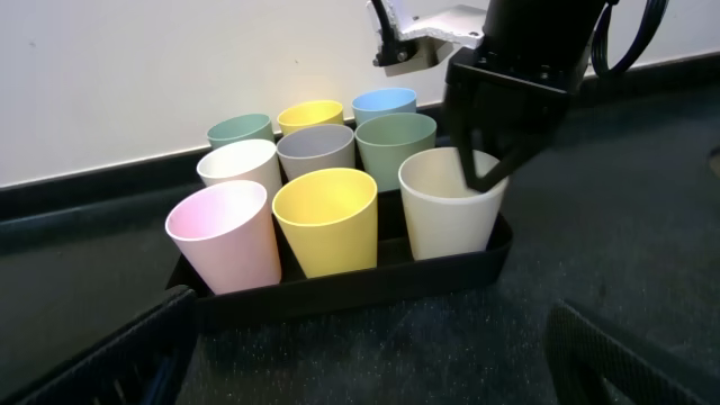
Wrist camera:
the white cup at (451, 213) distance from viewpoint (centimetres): 24.1
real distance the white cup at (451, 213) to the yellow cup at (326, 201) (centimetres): 10.1
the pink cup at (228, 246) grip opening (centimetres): 6.6
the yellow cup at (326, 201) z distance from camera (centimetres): 29.4
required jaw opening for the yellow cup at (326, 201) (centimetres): 6.5
